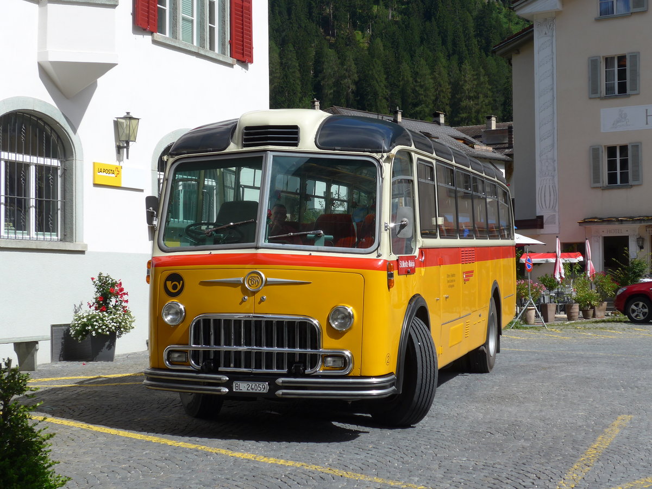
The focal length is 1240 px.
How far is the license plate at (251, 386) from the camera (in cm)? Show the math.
Endpoints: (232, 386), (268, 388)
True span ≈ 29.8 cm
Apparent span = √((268 - 232)² + (388 - 386)²) = 36 px
Distance from the camera = focal length × true span / apparent span = 1240 × 29.8 / 36 = 1026.4 cm
